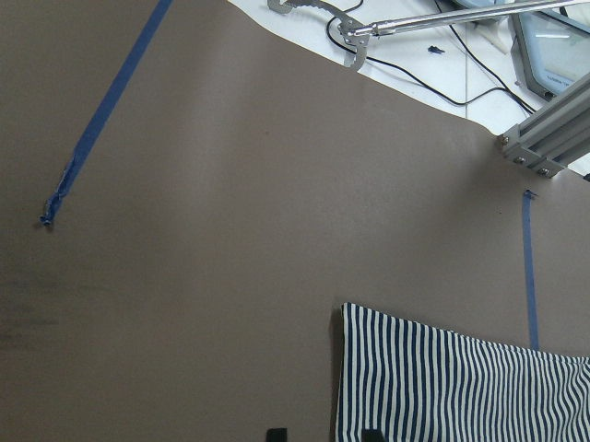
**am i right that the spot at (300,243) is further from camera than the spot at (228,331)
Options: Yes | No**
Yes

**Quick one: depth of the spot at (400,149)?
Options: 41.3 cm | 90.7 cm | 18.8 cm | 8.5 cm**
41.3 cm

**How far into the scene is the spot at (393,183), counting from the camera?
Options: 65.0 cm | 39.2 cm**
39.2 cm

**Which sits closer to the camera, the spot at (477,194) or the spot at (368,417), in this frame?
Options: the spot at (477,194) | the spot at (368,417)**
the spot at (368,417)

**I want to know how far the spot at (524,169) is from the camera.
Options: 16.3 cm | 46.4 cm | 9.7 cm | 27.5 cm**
46.4 cm

